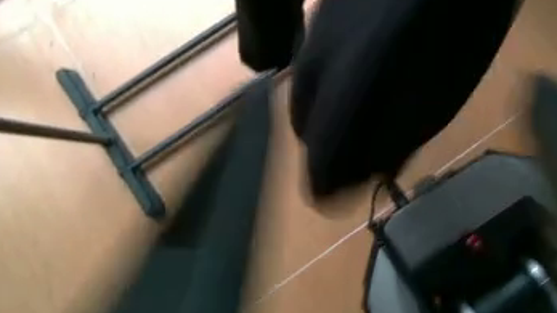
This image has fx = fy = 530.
Which is the more distant of point (416, 219) and point (10, 47)?
a. point (416, 219)
b. point (10, 47)
-> b
In this picture, how far from the camera is point (109, 40)?
a. 2.4 meters
b. 1.2 meters
c. 0.6 meters
d. 4.6 meters
-> b
Let me know the depth of point (126, 20).
a. 1.2 meters
b. 2.2 meters
-> a
So how far away from us is point (291, 247) in this picture?
a. 1.2 meters
b. 0.3 meters
c. 2.4 meters
d. 0.6 meters
-> a
From where this photo was taken, how far away is point (29, 0)?
a. 1.3 meters
b. 0.6 meters
-> a
Point (352, 239) — depth?
a. 1.2 meters
b. 2.5 meters
-> a
What's the 3D distance point (126, 20) to point (416, 219)?
a. 0.4 meters
b. 0.8 meters
-> b
